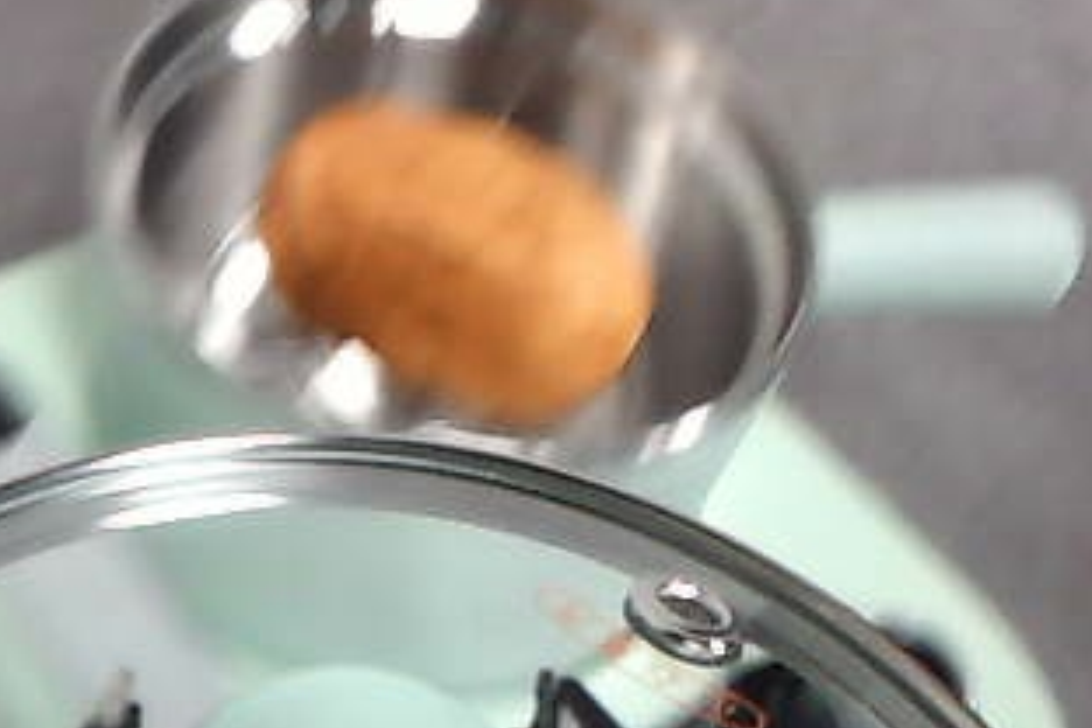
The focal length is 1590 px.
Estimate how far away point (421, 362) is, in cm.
33.2
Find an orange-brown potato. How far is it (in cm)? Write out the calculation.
Location: (435, 239)
Endpoints: (285, 147), (629, 356)
Size in the image = sqrt((629 - 285)**2 + (356 - 147)**2) = 403 px
Actual size ~ 8.8 cm
Distance from the camera = focal length * actual size / size in the image = 1590 * 8.8 / 403 = 34.7 cm
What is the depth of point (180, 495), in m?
0.191
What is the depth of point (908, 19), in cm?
64.5
